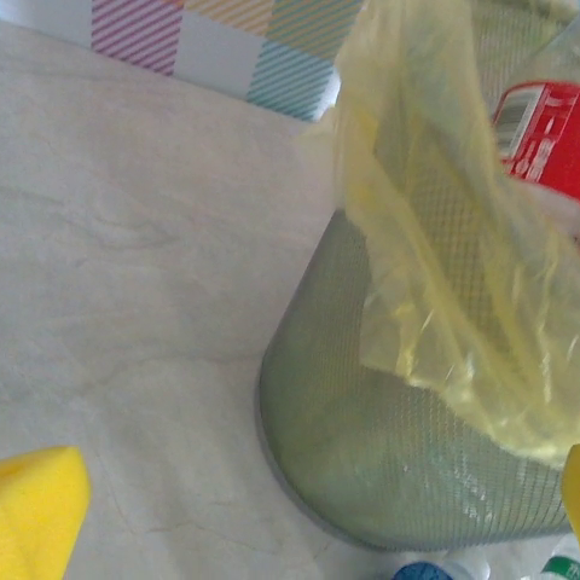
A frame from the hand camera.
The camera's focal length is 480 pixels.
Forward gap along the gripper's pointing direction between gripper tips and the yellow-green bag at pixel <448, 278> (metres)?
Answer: 0.055
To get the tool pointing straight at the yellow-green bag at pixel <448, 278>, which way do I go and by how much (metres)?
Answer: 0.036 to the right, then 0.016 up
